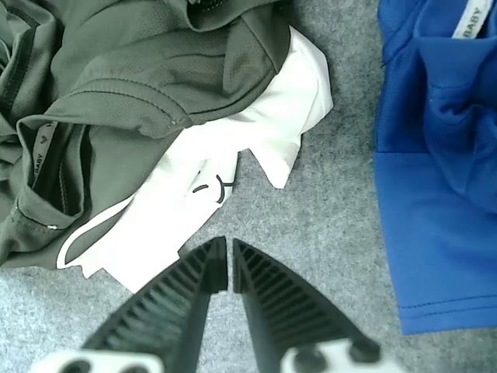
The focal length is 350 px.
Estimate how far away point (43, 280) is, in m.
0.27
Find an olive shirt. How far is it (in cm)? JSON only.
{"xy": [116, 78], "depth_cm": 17.1}
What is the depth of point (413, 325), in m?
0.20
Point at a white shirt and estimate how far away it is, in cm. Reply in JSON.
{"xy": [233, 148], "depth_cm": 18.2}
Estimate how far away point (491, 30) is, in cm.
14.7
